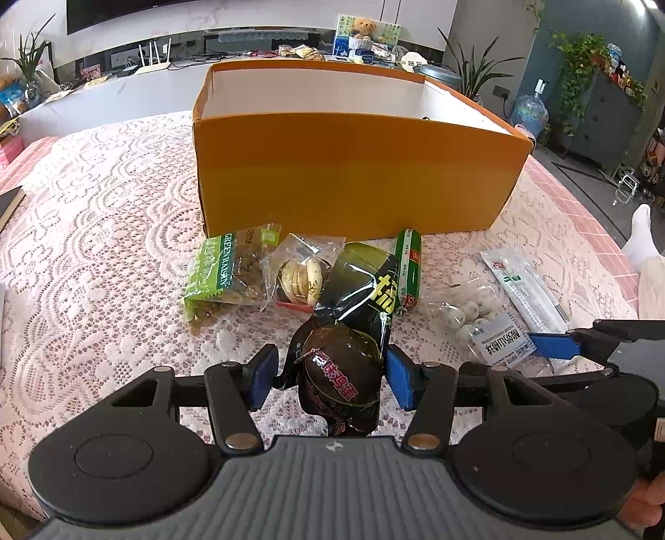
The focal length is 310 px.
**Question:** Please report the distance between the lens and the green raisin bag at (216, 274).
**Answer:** The green raisin bag at (216, 274) sits about 17.9 centimetres away.

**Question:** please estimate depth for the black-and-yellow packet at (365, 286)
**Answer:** The camera is 14.9 centimetres from the black-and-yellow packet at (365, 286).

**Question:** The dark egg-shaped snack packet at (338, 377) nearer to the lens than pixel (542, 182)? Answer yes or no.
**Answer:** yes

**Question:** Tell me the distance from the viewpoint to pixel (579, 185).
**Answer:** Its depth is about 165.8 centimetres.

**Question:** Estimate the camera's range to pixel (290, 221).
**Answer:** 22.6 centimetres from the camera.

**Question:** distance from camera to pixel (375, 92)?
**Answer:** Roughly 35.6 centimetres.

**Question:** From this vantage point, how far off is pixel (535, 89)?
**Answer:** Pixel (535, 89) sits about 166.0 centimetres away.

